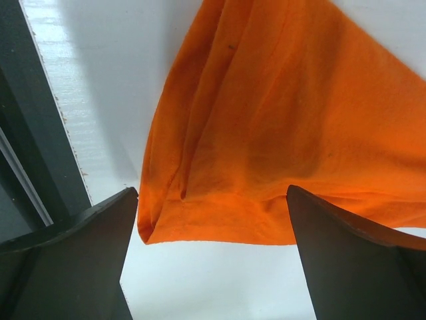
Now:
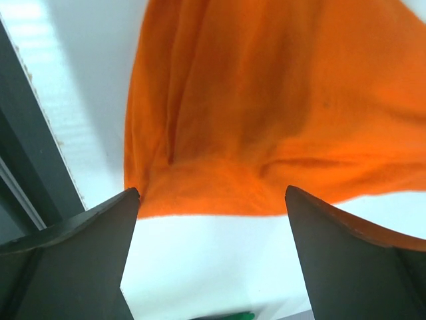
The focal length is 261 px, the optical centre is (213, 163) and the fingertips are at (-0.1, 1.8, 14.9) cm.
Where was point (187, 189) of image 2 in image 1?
[196, 219]
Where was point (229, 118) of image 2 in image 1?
[240, 161]
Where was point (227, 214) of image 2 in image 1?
[233, 241]
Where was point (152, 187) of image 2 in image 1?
[164, 216]
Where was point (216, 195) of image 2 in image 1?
[223, 224]
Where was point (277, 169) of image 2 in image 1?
[283, 204]
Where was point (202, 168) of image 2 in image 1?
[211, 201]
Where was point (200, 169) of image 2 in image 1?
[209, 202]
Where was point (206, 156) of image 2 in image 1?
[216, 191]
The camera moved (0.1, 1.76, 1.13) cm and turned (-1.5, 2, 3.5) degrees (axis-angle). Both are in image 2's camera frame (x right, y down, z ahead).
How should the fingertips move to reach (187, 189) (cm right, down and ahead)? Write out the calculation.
Match in image 1: (196, 219)
Lens distortion: small
Without the rotation = (196, 219) rotated by (1.5, -2, -3.5) degrees = (190, 213)
Disparity in y = 213 - 189 = 24 px
Pixels from centre = 213 - 163 = 50 px
Depth = (focal length × move down - pixels from centre × move ahead) / disparity = (261 × 1.76 - 50 × 1.13) / 24 = (459.36 - 56.5) / 24 = 402.86 / 24 = 16.8 cm
Right of the camera = (x - centre x) × depth / focal length = (187 - 213) × 16.8 / 261 = -1.7 cm
Down from the camera = (y - centre y) × depth / focal length = (189 - 163) × 16.8 / 261 = 1.7 cm
From the fingertips = (right, down, depth) - fingertips = (-1.7, 1.7, 16.8) - (-0.1, 1.8, 14.9) = (-1.6, -0.1, 1.9) cm
Would closing now pinch that exact spot? maybe
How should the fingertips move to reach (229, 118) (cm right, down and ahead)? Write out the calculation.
Match in image 1: (240, 161)
Lens distortion: small
Without the rotation = (240, 161) rotated by (1.5, -2, -3.5) degrees = (230, 153)
Disparity in y = 153 - 118 = 35 px
Pixels from centre = 153 - 163 = -10 px
Depth = (focal length × move down - pixels from centre × move ahead) / disparity = (261 × 1.76 - (-10) × 1.13) / 35 = (459.36 - (-11.3)) / 35 = 470.66 / 35 = 13.4 cm
Right of the camera = (x - centre x) × depth / focal length = (229 - 213) × 13.4 / 261 = 0.8 cm
Down from the camera = (y - centre y) × depth / focal length = (118 - 163) × 13.4 / 261 = -2.3 cm
From the fingertips = (right, down, depth) - fingertips = (0.8, -2.3, 13.4) - (-0.1, 1.8, 14.9) = (0.9, -4.1, -1.5) cm
Would closing now pinch that exact spot? no
